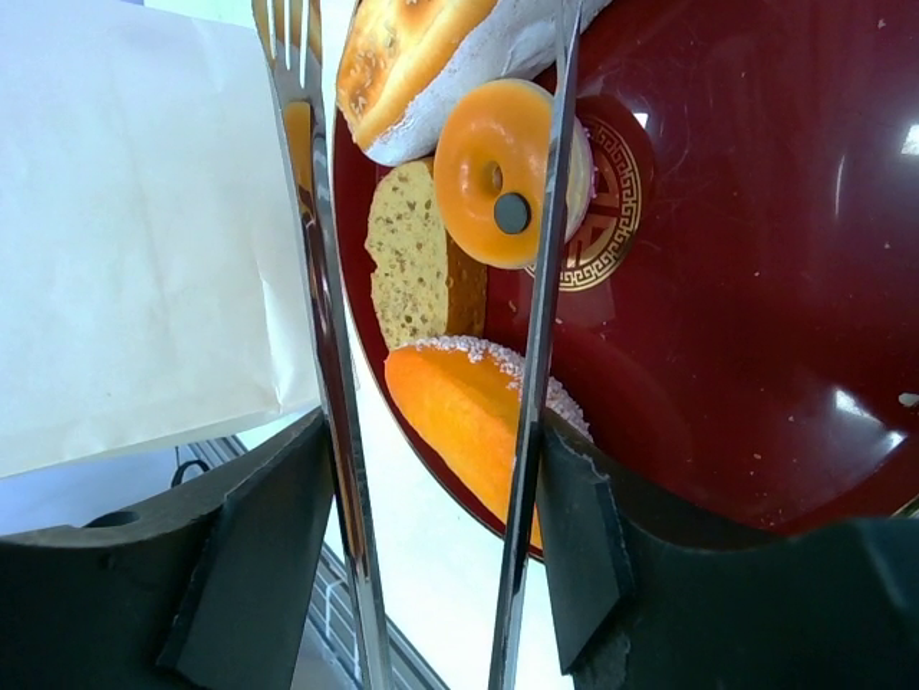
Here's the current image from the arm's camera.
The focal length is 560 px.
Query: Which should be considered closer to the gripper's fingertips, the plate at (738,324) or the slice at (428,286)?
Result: The plate
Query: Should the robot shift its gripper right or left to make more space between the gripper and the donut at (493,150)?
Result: Left
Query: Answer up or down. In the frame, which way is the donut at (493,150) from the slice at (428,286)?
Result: Up
